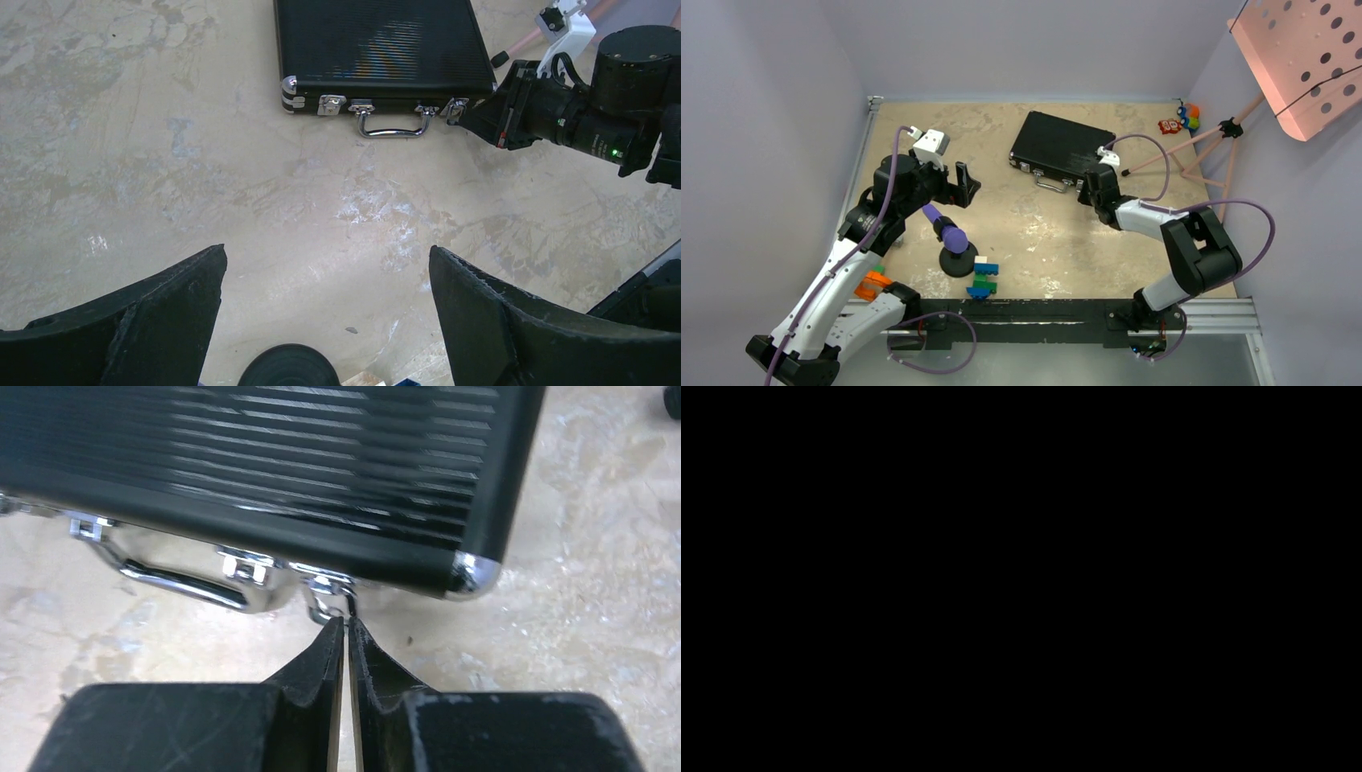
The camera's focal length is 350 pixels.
<question>Judge whether the case at pixel [381, 40] lies more than 20 centimeters away from the camera.</question>
<answer>Yes.</answer>
<question>camera to the surface at [183, 305] distance pls
(in centimeters) Tell me briefly.</question>
<answer>Looks like 10.5 centimeters.</answer>
<question>What's the distance to the surface at [545, 232] from the camera position (centimeters)? Tell me briefly.</question>
<answer>Roughly 49.7 centimeters.</answer>
<question>Tell me the distance from the camera to the handle at pixel [393, 133]. (in centimeters) Tell me briefly.</question>
<answer>About 47.9 centimeters from the camera.</answer>
<question>Tell me how far into the scene the surface at [627, 219] sits, measured from the camera. (in centimeters) Answer in a sentence.</question>
<answer>It's roughly 54.0 centimeters from the lens.</answer>
